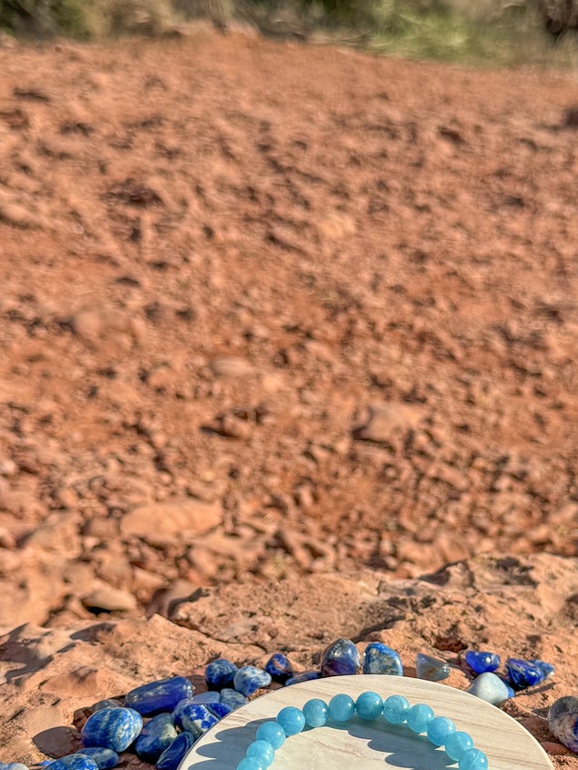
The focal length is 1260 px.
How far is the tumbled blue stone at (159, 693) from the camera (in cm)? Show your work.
Edges: (123, 704), (194, 689)
Real size ~ 2.1 cm
Size in pixels = sqrt((194 - 123)**2 + (704 - 689)**2) = 73 px
Depth = focal length * real size / size in pixels = 1260 * 2.1 / 73 = 36.2 cm
